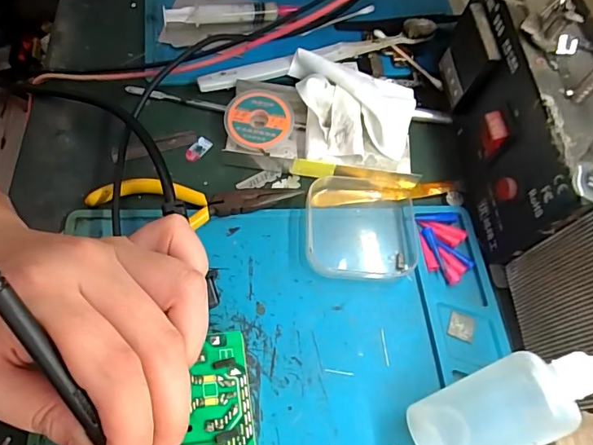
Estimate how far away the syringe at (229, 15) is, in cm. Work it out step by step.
Opposite edges: (163, 16), (296, 10)
Real size ≈ 10.4 cm
Apparent size = √((296 - 163)² + (16 - 10)²) = 133 px
Focal length ≈ 460 px
Distance = focal length · real size / apparent size = 460 · 10.4 / 133 = 36.0 cm
